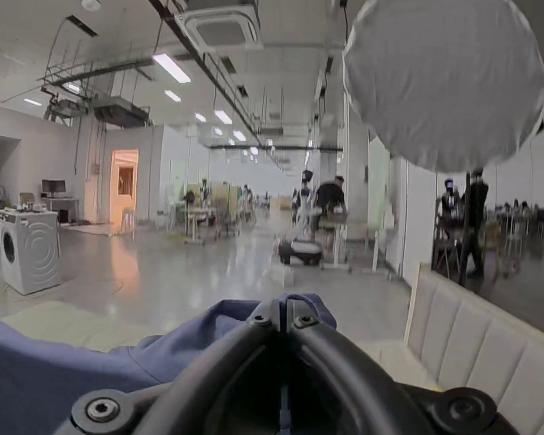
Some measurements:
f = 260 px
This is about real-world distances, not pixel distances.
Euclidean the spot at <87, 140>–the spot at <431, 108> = 843.5 cm
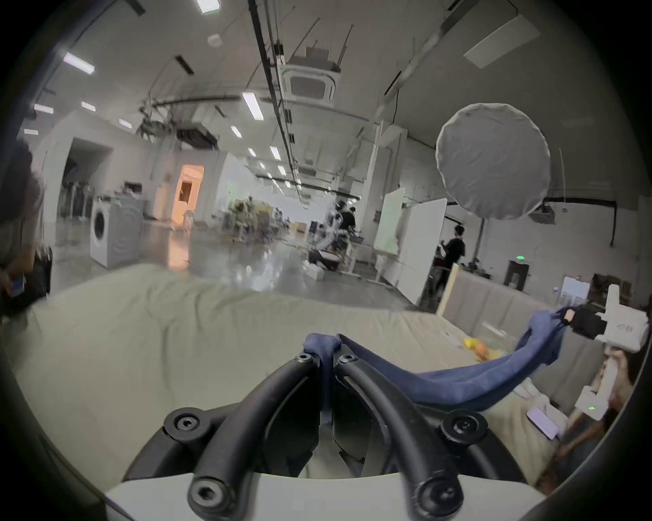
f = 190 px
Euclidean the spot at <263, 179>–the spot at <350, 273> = 549.3 cm
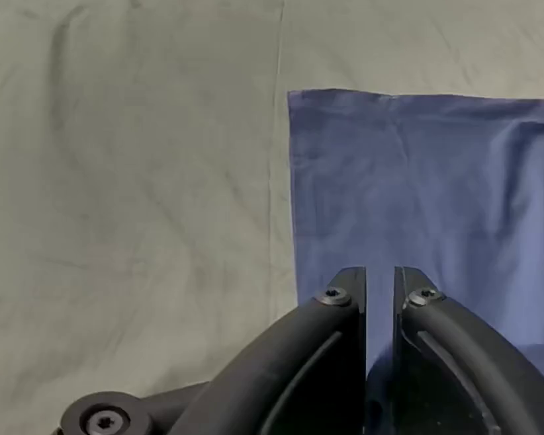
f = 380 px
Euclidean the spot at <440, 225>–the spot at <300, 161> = 11.7 cm
